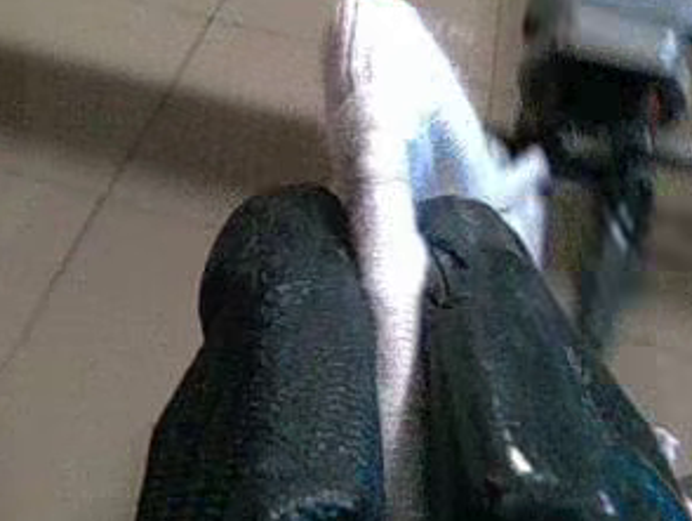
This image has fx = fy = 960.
distance from camera to the surface at (356, 368) (metres) = 0.068
the surface at (245, 232) z-depth (metres) = 0.082
the surface at (634, 50) minus the surface at (250, 373) depth (metres) = 0.269
more distant: the surface at (554, 152) or the surface at (415, 347) = surface at (554, 152)
the surface at (427, 416) camera depth (metres) = 0.073
the surface at (250, 373) distance from the surface at (356, 368) (metres) = 0.008
